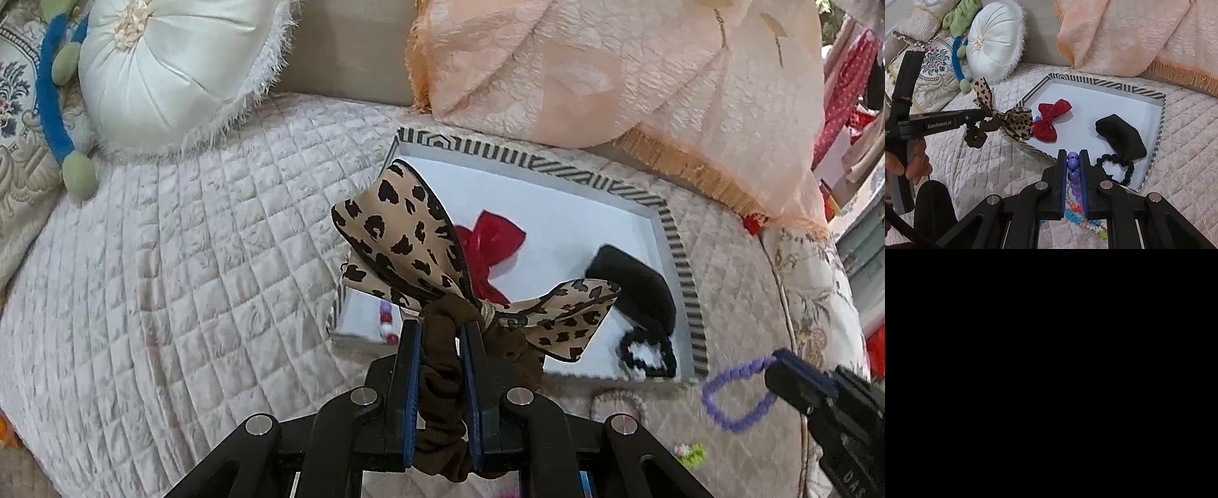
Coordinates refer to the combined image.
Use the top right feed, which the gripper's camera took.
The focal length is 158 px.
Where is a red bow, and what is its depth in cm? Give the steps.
Location: (1049, 120)
Edges: (1039, 140), (1057, 100)
Size in the image = sqrt((1057 - 1039)**2 + (140 - 100)**2) = 44 px
Actual size ~ 10.1 cm
Depth = focal length * actual size / size in the image = 158 * 10.1 / 44 = 36.3 cm
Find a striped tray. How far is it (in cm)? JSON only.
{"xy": [1104, 97], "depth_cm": 38.8}
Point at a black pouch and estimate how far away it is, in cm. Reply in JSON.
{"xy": [1122, 136], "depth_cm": 25.7}
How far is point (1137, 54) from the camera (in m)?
0.360
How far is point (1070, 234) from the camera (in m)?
0.187
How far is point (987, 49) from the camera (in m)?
0.528
